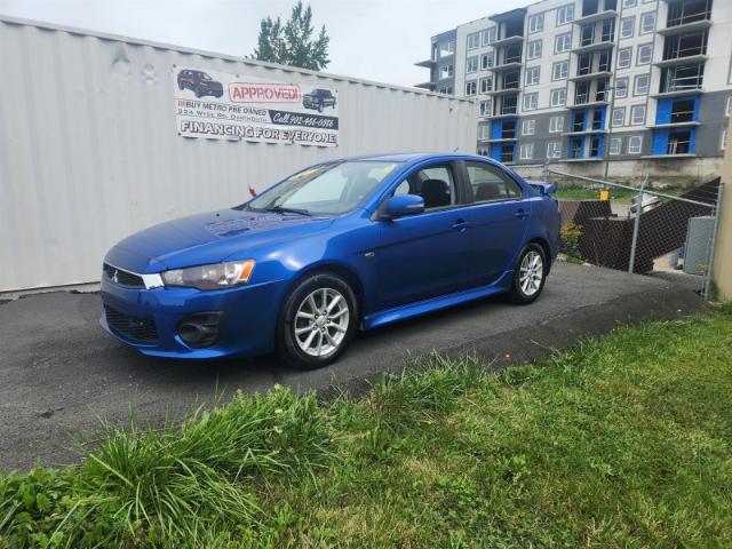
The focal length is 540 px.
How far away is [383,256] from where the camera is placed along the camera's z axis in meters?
4.01

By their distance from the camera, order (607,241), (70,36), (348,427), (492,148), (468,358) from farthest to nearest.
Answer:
(492,148), (607,241), (70,36), (468,358), (348,427)

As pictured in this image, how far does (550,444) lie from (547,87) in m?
59.1

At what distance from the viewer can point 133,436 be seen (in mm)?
2523

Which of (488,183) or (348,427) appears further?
(488,183)

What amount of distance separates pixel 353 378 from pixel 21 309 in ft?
12.4

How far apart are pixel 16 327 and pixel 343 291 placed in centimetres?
316

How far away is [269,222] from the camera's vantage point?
391 centimetres

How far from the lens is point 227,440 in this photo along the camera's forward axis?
257 cm

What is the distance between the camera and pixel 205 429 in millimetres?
2588

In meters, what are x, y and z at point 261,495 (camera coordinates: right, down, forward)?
(-0.48, 1.01, 2.44)

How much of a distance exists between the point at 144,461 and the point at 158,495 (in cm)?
17

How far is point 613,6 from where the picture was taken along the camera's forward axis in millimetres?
50688

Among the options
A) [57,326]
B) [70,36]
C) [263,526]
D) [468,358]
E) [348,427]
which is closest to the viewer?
[263,526]

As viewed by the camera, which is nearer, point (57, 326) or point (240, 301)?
point (240, 301)

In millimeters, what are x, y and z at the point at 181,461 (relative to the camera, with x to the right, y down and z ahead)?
(-810, 820, 2348)

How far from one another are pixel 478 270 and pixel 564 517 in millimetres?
2717

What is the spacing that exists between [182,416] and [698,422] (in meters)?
3.16

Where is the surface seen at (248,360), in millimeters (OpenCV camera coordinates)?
(-855, 630, 3904)

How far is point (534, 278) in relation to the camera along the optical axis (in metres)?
5.58

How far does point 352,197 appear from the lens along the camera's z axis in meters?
4.25

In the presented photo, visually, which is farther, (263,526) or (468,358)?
(468,358)

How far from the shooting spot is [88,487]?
7.33 feet
